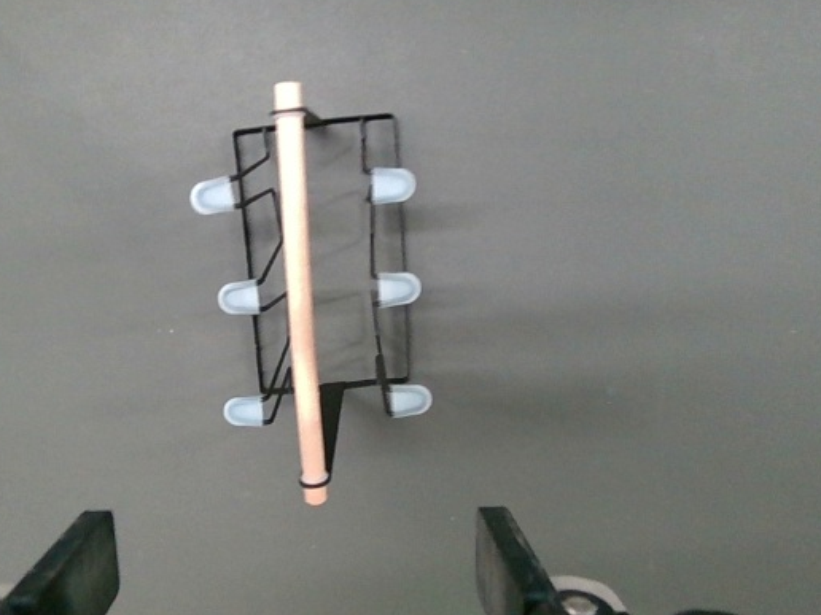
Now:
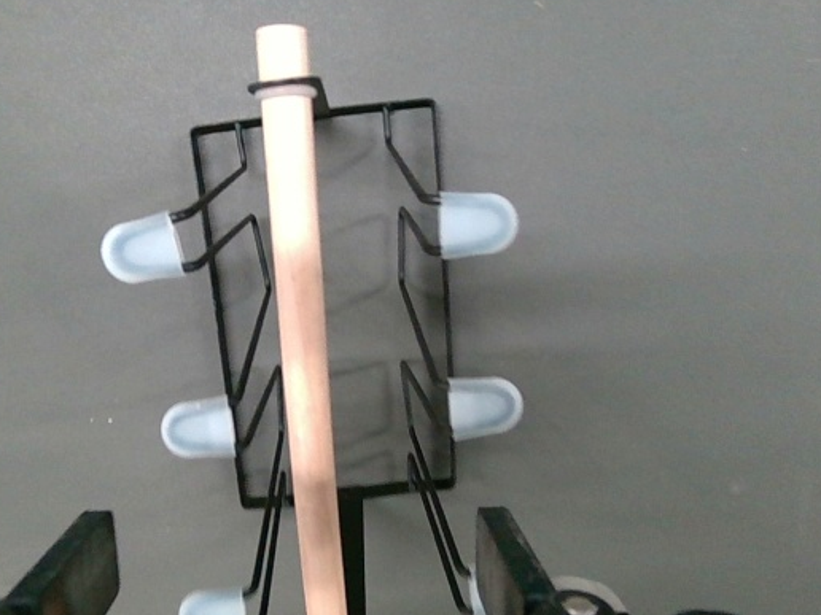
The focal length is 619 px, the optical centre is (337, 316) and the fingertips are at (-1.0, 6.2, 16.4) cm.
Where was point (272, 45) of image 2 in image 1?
[282, 92]
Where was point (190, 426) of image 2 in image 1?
[234, 296]
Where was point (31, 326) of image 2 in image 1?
[121, 263]
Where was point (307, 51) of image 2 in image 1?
[298, 97]
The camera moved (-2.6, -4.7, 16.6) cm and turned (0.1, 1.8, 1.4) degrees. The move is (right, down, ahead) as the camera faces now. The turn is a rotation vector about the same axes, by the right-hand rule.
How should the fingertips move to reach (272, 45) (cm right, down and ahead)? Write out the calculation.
In image 1: (282, 92)
Lens distortion: small
With the camera's turn undone = (282, 92) rotated by (-0.1, -1.8, -1.4) degrees = (257, 94)
Parallax in y = 94 - 45 = 49 px
Pixels from centre = 94 - 316 = -222 px
Depth = (focal length · move down - pixels from centre · move ahead) / parallax = (619 · (-4.7) - (-222) · 16.6) / 49 = (-2909.3 - (-3685.2)) / 49 = 775.9 / 49 = 15.8 cm
Right of the camera = (x - centre x) · depth / focal length = (272 - 337) · 15.8 / 619 = -1.7 cm
Down from the camera = (y - centre y) · depth / focal length = (45 - 316) · 15.8 / 619 = -6.9 cm
Offset = (right, down, depth) - fingertips = (-1.7, -6.9, 15.8) - (-1.0, 6.2, 16.4) = (-0.7, -13.1, -0.6) cm
If I closed now, would that point be between the fingertips? no
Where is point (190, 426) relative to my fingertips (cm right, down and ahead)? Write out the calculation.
In image 1: (234, 296)
Lens distortion: small
With the camera's turn undone = (234, 296) rotated by (-0.1, -1.8, -1.4) degrees = (213, 300)
Parallax in y = 300 - 426 = -126 px
Pixels from centre = 300 - 316 = -16 px
Depth = (focal length · move down - pixels from centre · move ahead) / parallax = (619 · (-4.7) - (-16) · 16.6) / (-126) = (-2909.3 - (-265.6)) / (-126) = -2643.7 / (-126) = 21.0 cm
Right of the camera = (x - centre x) · depth / focal length = (190 - 337) · 21.0 / 619 = -5.0 cm
Down from the camera = (y - centre y) · depth / focal length = (426 - 316) · 21.0 / 619 = 3.7 cm
Offset = (right, down, depth) - fingertips = (-5.0, 3.7, 21.0) - (-1.0, 6.2, 16.4) = (-4.0, -2.5, 4.6) cm
If I closed now, would that point be between the fingertips? no
